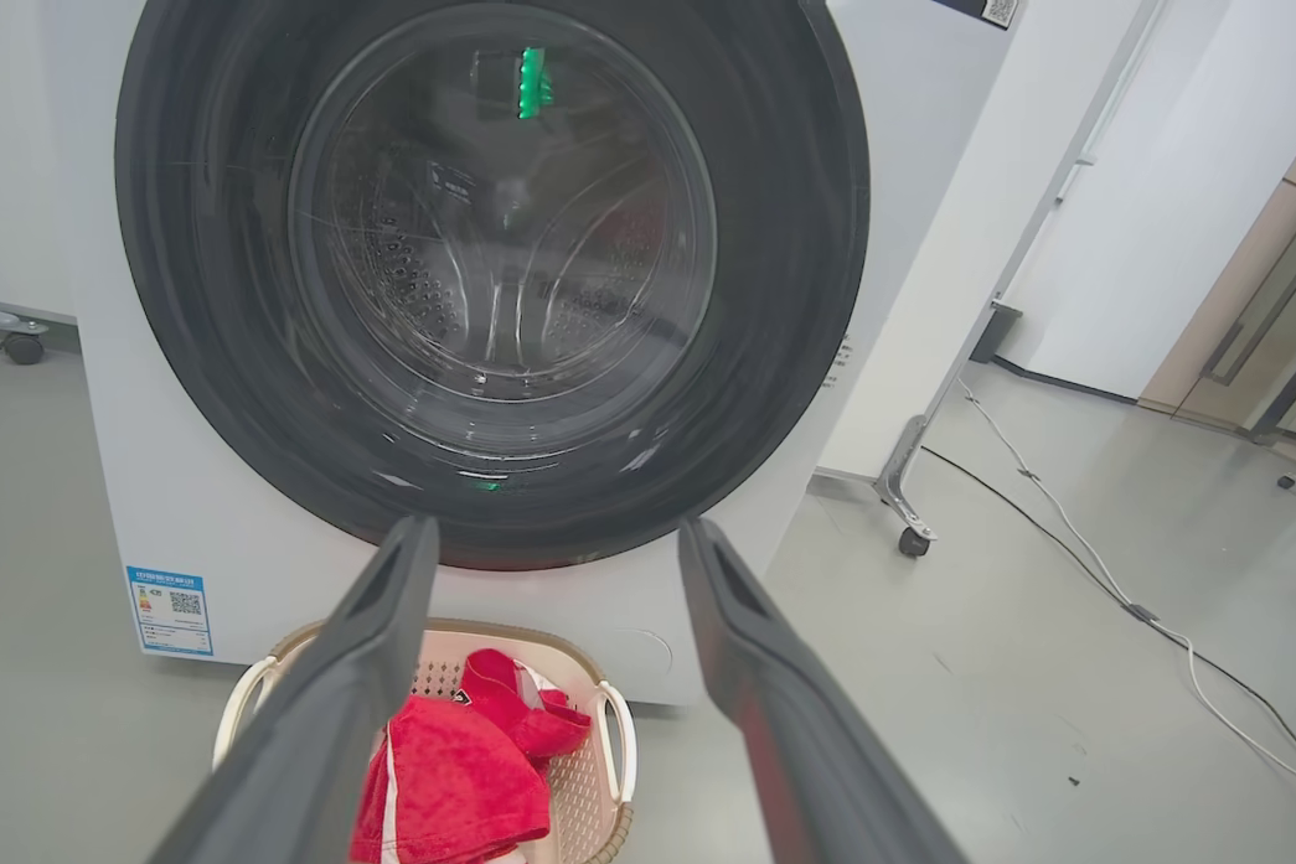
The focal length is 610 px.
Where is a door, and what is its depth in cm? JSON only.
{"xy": [495, 273], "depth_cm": 40.4}
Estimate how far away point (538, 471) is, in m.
0.414
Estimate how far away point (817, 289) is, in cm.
36.4
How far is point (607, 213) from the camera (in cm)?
38.3
